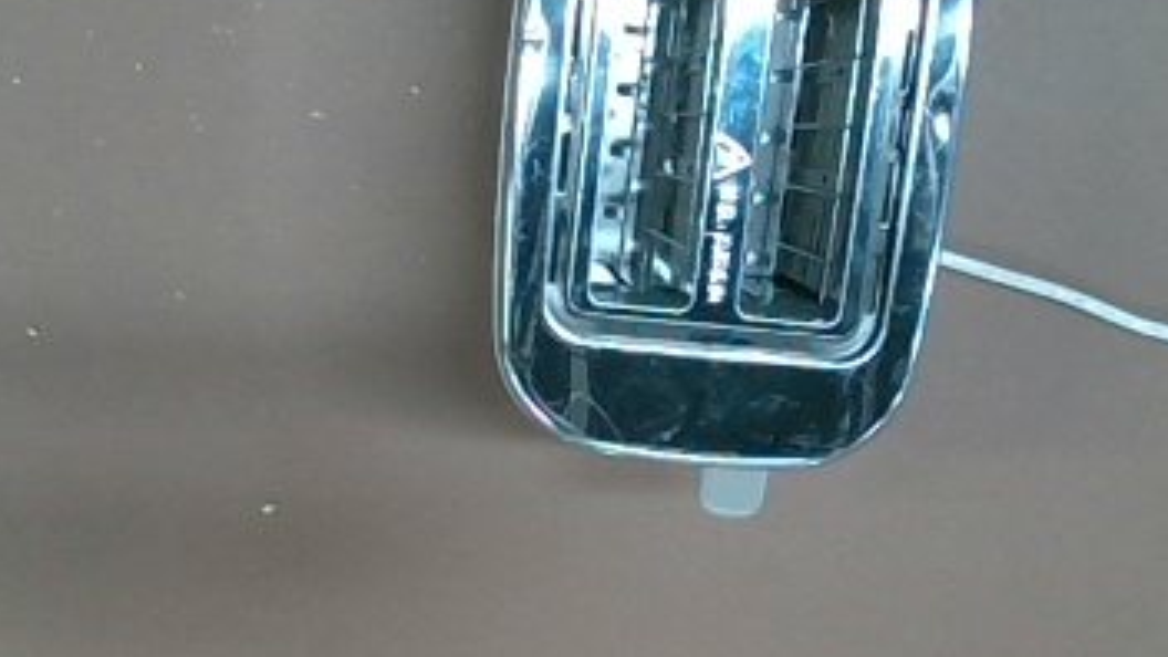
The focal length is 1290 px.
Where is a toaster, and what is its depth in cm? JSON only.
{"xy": [741, 227], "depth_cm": 43.5}
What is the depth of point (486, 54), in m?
0.599
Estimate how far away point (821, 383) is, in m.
0.445
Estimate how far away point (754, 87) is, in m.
0.428
